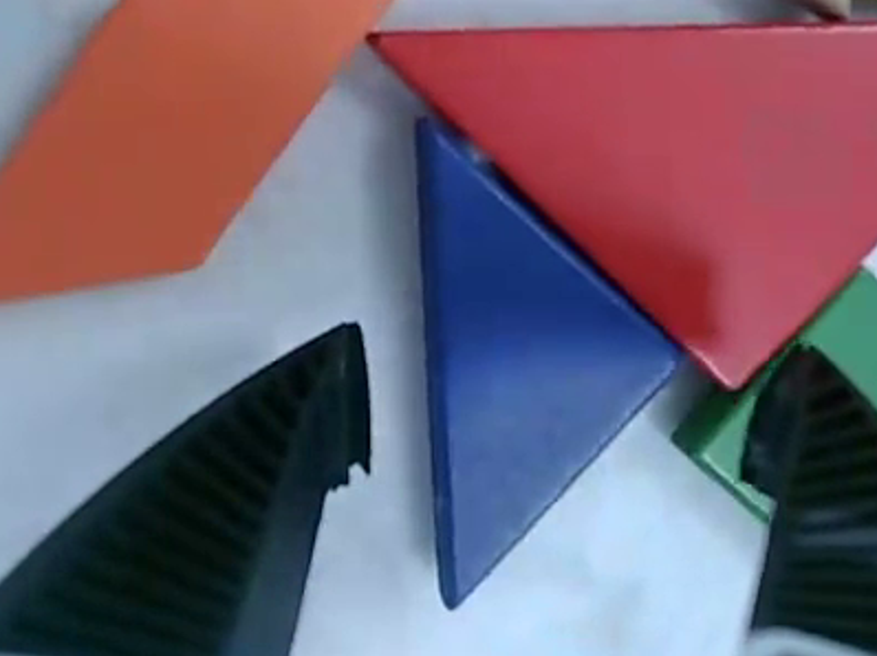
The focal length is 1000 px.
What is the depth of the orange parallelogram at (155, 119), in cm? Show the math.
True size ~ 2.6 cm
Opposite edges: (74, 59), (253, 191)
Size in pixels = sqrt((253 - 74)**2 + (191 - 59)**2) = 222 px
Depth = focal length * true size / size in pixels = 1000 * 2.6 / 222 = 11.7 cm
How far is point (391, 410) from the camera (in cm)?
13.4
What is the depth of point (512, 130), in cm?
12.4
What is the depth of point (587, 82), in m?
0.123
